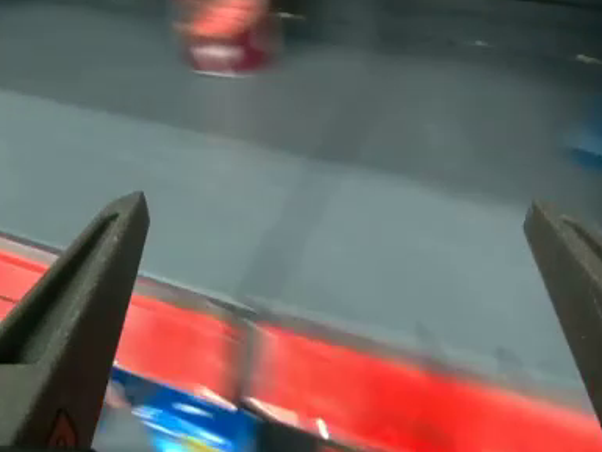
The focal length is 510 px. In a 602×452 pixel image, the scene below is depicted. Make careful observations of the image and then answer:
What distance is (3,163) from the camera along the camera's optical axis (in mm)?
327

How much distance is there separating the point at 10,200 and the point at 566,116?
0.373m

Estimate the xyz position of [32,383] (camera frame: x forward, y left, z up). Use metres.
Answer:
(0.073, 0.038, -0.023)

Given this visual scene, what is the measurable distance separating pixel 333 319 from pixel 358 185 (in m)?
0.103

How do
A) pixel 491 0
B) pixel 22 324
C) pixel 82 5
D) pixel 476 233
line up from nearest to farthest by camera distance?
pixel 22 324, pixel 476 233, pixel 491 0, pixel 82 5

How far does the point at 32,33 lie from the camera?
47.7 cm

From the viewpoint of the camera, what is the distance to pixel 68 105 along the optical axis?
38.0cm

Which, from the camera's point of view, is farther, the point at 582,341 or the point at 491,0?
the point at 491,0

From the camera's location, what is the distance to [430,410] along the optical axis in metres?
0.220

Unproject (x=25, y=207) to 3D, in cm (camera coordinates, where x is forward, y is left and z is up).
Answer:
(29.4, 15.9, 1.1)

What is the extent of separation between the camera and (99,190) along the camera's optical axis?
305mm

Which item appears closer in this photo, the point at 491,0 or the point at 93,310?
the point at 93,310

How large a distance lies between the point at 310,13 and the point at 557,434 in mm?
384

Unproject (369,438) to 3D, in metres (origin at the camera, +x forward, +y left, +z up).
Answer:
(0.234, -0.031, -0.097)

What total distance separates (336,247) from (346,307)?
0.132 ft

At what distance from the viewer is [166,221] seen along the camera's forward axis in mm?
281

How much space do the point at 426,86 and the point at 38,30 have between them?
364mm

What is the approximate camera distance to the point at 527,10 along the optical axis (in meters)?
0.401

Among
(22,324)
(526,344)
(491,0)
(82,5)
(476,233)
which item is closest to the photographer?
(22,324)

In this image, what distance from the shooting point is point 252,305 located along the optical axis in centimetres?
23.7

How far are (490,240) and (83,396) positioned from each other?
0.231 metres

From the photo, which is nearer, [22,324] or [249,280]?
[22,324]

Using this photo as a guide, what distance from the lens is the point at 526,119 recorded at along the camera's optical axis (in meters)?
0.366
